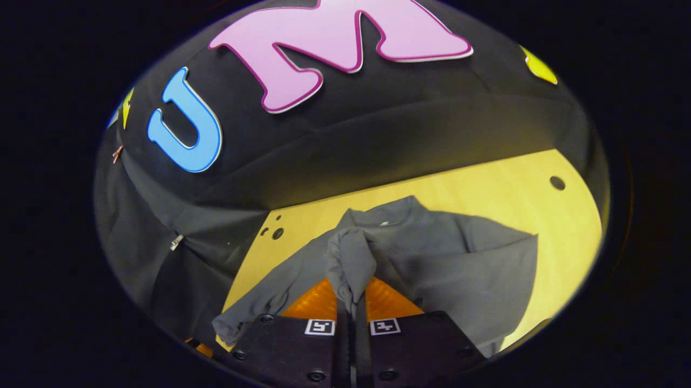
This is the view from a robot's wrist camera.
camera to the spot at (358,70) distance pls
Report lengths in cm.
18.7 centimeters
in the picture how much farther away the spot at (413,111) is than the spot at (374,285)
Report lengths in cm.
13.7 centimeters
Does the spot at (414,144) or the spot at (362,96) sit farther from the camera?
the spot at (414,144)
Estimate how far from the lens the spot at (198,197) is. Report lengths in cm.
51.5 centimeters
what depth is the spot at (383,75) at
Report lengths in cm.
19.1 centimeters
